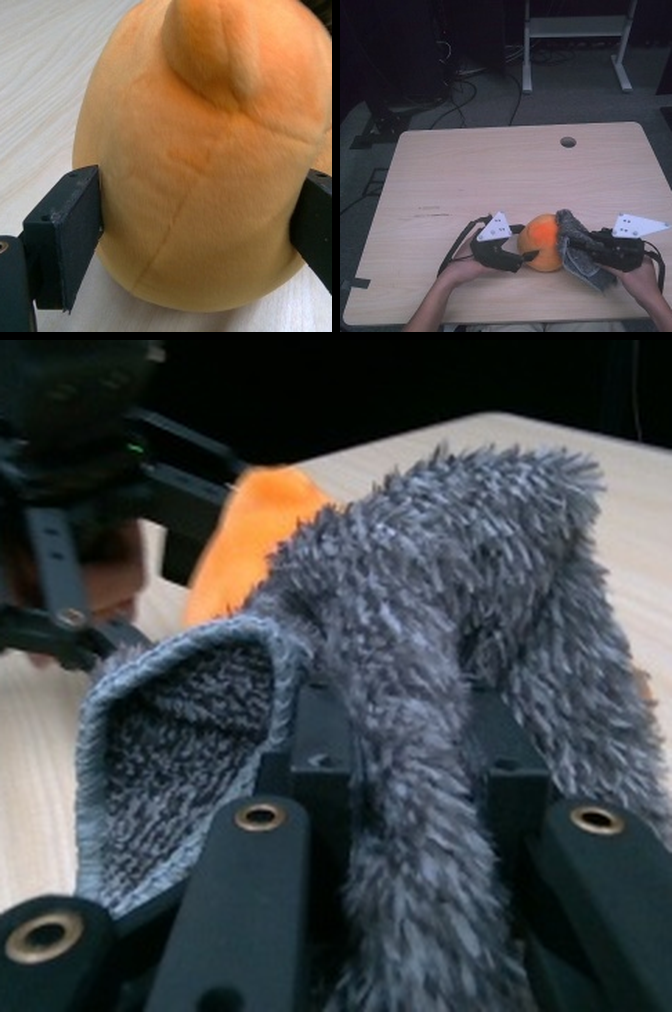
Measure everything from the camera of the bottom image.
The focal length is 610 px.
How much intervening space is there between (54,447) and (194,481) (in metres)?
0.05

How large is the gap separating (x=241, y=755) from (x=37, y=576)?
138 millimetres

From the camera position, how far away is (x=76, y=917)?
59 millimetres

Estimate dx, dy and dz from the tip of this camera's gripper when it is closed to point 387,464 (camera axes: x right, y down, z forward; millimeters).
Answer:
(41, -207, 464)

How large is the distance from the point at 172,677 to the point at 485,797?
0.05 metres

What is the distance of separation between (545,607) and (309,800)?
55 millimetres

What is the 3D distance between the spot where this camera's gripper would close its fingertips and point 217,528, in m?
0.13

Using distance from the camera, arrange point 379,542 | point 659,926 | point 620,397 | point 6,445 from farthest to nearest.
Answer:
point 620,397 → point 6,445 → point 379,542 → point 659,926

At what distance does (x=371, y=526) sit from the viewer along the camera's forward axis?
9.7 cm

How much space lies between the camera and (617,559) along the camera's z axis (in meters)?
0.38

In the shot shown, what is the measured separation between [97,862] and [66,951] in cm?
4.1

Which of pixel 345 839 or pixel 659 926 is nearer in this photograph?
pixel 659 926

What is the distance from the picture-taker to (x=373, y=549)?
9.5cm

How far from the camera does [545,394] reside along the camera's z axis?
127.9 centimetres

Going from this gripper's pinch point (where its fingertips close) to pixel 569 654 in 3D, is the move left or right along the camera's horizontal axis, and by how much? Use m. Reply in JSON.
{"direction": "right", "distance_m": 0.030}

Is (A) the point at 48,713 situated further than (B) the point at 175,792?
Yes

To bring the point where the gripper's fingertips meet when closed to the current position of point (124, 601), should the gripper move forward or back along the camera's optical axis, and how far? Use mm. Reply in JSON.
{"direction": "forward", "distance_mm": 138}

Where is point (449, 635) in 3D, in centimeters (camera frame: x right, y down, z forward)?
(1.7, -0.6, 9.1)

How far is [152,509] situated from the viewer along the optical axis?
21.9 centimetres

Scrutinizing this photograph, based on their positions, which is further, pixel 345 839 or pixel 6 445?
pixel 6 445

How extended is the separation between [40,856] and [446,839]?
0.692ft

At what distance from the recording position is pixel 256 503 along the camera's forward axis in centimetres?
21.0

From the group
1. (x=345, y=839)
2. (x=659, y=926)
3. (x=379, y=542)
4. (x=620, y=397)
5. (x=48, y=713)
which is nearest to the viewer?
(x=659, y=926)

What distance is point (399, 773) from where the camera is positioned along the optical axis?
0.08 metres

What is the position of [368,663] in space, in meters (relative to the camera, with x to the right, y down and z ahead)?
(0.005, -0.002, 0.086)

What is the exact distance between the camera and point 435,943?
6.7 cm

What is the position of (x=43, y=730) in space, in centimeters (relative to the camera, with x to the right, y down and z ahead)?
(-14.3, 2.7, 29.6)
